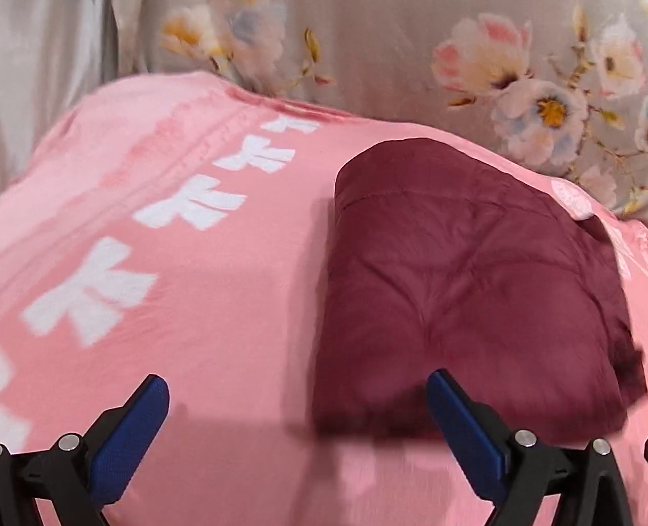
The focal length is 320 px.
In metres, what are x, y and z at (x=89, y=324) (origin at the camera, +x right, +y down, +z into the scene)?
(-0.159, 0.040, 0.169)

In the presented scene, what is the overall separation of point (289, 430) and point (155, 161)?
15.38 inches

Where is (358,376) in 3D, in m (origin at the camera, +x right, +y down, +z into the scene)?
(0.014, 0.046, 0.122)

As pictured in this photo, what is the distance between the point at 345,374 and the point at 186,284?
0.146 meters

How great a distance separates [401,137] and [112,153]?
47.0 centimetres

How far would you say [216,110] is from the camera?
1.597 ft

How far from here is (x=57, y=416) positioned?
0.370 ft

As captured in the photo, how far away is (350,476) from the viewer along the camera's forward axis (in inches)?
5.00

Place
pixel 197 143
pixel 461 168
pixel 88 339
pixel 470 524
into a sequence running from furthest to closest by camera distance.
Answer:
pixel 197 143 > pixel 461 168 > pixel 88 339 > pixel 470 524

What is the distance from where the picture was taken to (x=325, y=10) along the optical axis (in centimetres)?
42.2

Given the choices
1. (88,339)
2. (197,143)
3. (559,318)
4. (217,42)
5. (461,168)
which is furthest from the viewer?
(217,42)

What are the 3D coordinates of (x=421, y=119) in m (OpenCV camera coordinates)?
(0.195, -0.281, 0.553)

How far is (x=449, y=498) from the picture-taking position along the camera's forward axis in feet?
0.388

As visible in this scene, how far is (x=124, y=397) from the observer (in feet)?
0.449

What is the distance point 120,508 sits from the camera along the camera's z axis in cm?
8.9

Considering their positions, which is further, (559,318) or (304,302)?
(304,302)

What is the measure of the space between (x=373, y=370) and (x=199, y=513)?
4.08 inches

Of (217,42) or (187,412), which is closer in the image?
(187,412)

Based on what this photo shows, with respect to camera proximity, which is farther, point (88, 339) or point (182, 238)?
point (182, 238)

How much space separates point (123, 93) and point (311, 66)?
0.363 m

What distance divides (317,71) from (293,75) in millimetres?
51

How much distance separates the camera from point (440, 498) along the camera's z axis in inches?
4.65

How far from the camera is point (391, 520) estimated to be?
4.30 inches
